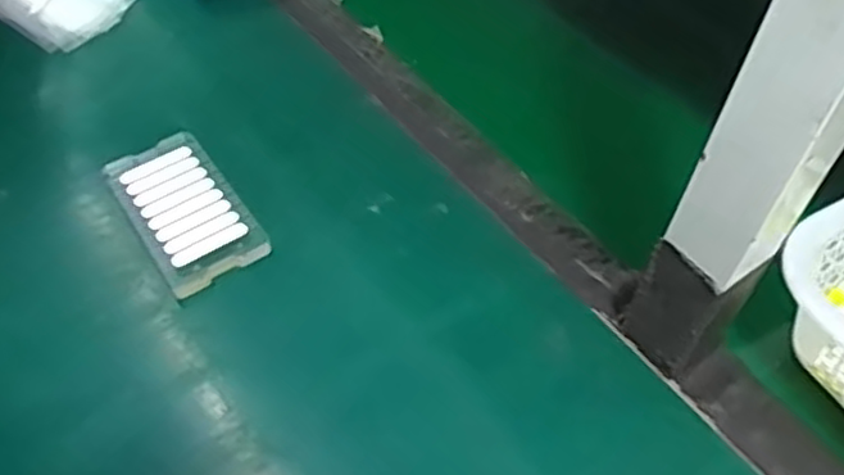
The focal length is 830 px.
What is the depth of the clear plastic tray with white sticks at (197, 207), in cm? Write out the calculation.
Edges: (149, 148), (226, 274)
Real size ≈ 9.8 cm
Size in pixels = √((226 - 149)² + (274 - 148)²) = 148 px
Distance = focal length × real size / size in pixels = 830 × 9.8 / 148 = 55.0 cm
